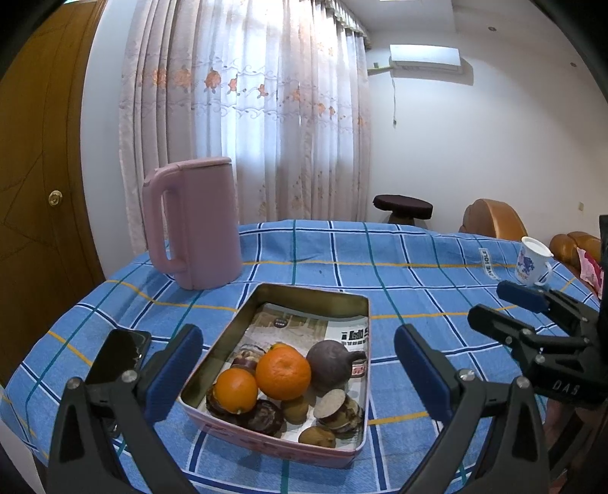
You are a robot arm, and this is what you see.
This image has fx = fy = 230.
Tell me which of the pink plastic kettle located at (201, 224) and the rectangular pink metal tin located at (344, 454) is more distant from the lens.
Probably the pink plastic kettle.
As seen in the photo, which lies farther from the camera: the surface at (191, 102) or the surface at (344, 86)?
My answer is the surface at (344, 86).
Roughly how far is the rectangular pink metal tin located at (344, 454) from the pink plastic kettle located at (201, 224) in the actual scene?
Looks like 0.346 m.
